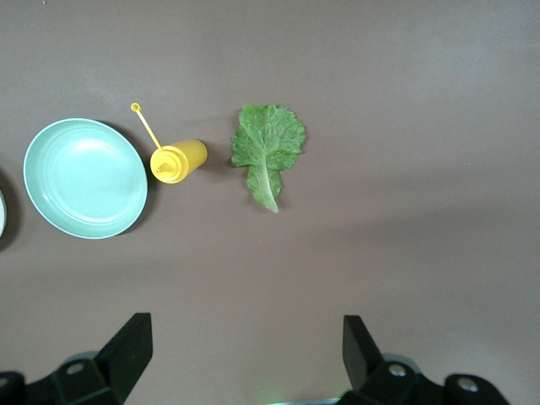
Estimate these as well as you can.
Q1. What are the coordinates, in centimeters, of the leaf in a camera-centered frame with axes x right, y down, z forward?
A1. (-0.6, -10.4, 52.1)

